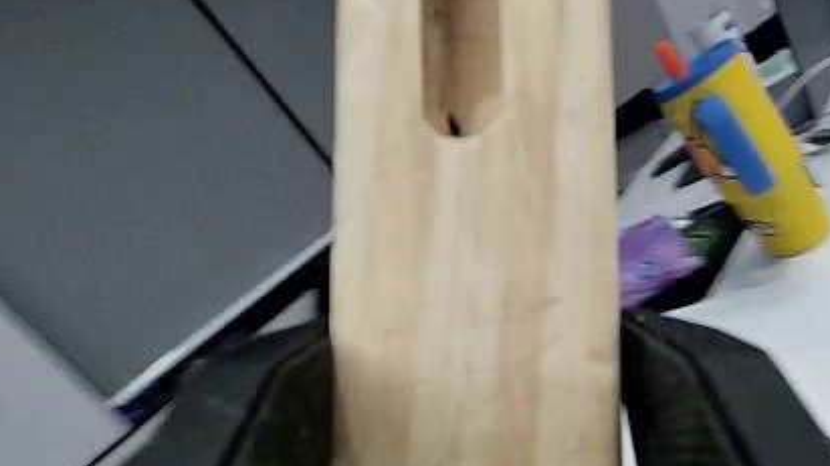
Along its longest axis, how long is the yellow cup? A rough figure will do.
=> I make the yellow cup about 21cm.
Range to the yellow cup? A rough figure will do.
=> The depth is 53cm.
